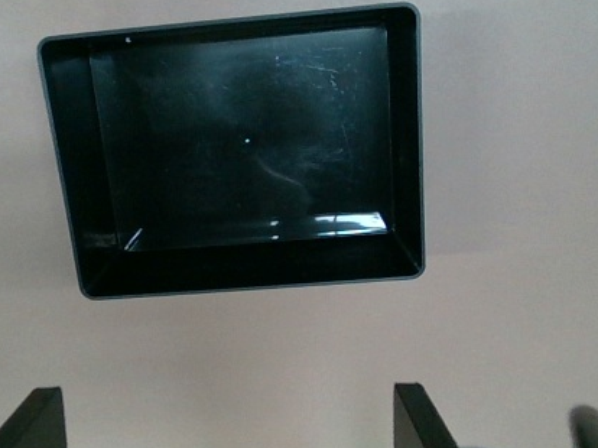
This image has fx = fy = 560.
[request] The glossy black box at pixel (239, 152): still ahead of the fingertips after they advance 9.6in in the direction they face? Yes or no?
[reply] yes
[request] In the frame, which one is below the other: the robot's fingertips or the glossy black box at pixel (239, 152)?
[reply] the robot's fingertips
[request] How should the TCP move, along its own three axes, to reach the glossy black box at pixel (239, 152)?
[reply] left: 0.5in, up: 2.0in, forward: 16.9in
